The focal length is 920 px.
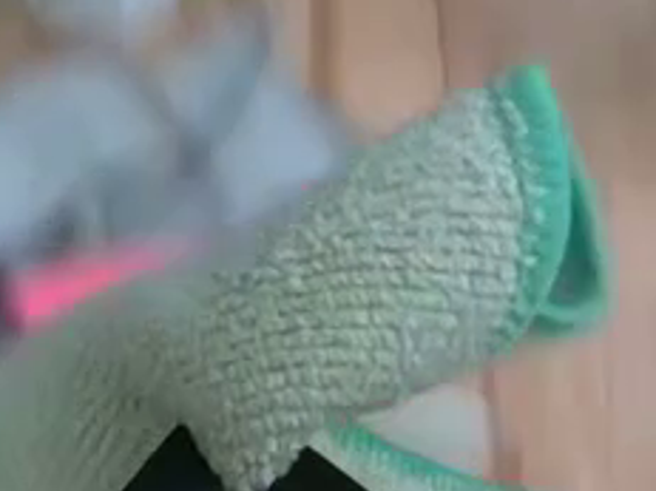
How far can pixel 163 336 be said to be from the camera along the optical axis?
99 millimetres

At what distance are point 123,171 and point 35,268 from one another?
2.60 inches

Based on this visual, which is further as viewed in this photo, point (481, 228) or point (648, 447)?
point (648, 447)

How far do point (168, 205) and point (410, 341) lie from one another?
307 mm

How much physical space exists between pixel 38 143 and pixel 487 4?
0.283m

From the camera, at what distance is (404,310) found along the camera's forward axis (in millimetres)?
102

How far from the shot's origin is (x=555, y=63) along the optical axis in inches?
20.77

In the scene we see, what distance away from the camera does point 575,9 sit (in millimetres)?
561

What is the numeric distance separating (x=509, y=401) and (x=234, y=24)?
242 mm

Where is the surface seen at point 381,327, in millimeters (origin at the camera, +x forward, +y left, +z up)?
(101, -5, -9)

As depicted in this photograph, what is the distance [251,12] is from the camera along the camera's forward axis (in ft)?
1.644

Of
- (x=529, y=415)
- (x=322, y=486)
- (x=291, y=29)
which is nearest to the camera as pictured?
(x=322, y=486)

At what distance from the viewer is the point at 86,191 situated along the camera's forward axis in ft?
1.221

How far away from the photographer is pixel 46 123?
38.4 cm

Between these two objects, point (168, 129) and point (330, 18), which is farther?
point (330, 18)

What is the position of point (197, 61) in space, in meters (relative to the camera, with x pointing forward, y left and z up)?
(0.455, 0.065, 0.090)

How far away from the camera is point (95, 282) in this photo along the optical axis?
0.345m

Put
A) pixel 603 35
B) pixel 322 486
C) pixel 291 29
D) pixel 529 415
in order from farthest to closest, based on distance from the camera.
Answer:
pixel 603 35
pixel 291 29
pixel 529 415
pixel 322 486

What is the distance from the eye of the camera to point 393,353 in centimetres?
10.1

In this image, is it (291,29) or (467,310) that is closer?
(467,310)

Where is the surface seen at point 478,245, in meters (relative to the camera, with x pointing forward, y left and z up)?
(0.104, -0.016, 0.000)

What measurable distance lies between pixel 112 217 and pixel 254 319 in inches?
11.43

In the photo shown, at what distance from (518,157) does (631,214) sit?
1.254ft
